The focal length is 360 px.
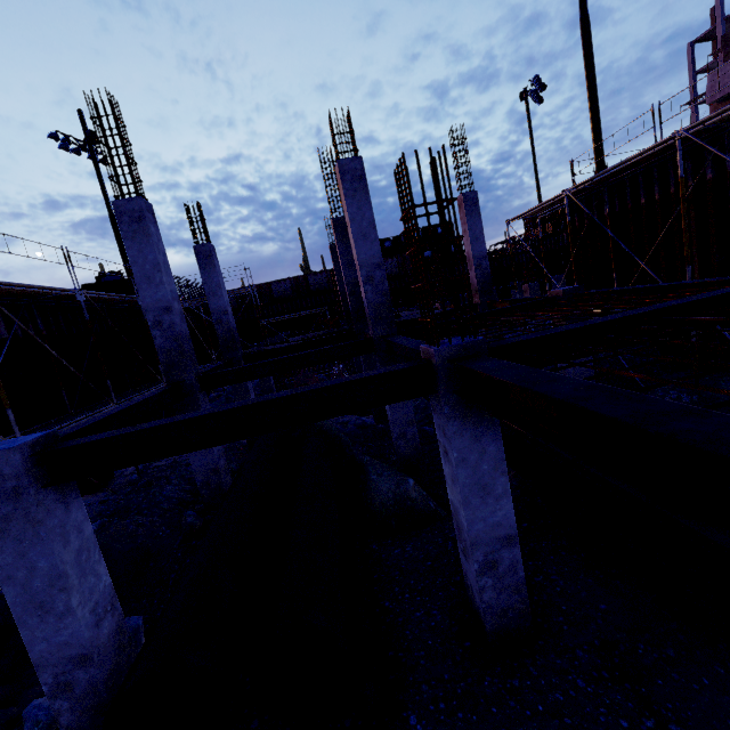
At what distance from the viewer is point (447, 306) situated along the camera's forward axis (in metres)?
18.8

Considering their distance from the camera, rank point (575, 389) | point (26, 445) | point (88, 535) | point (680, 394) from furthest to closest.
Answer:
point (680, 394), point (88, 535), point (26, 445), point (575, 389)

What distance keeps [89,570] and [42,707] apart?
2775 mm

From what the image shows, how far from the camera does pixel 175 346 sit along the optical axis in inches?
333

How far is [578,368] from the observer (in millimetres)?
9695

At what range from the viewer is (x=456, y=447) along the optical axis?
420cm

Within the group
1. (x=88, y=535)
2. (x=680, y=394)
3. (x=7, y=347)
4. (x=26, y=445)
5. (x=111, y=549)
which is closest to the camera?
(x=26, y=445)

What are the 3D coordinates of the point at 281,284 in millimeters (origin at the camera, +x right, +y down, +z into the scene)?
(-9065, -8695, 39469)

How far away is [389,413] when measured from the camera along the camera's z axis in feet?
30.6

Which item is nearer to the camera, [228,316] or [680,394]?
[680,394]

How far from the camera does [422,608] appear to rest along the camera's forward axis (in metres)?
5.57

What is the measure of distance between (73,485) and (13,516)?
60 centimetres

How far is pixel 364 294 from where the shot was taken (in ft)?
29.1

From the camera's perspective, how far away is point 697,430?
1451mm

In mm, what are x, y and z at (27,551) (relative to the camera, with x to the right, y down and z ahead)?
(-3512, 1943, 3803)

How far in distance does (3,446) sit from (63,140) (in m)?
24.8

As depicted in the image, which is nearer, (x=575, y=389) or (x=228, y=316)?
(x=575, y=389)

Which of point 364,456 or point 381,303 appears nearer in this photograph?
point 381,303

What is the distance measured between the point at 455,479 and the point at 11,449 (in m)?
4.70

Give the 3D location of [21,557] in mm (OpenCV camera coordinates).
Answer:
(-3583, 2002, 3803)

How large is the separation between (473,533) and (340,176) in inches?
305

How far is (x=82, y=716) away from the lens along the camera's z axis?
13.5 ft

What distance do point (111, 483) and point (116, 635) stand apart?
1134 cm
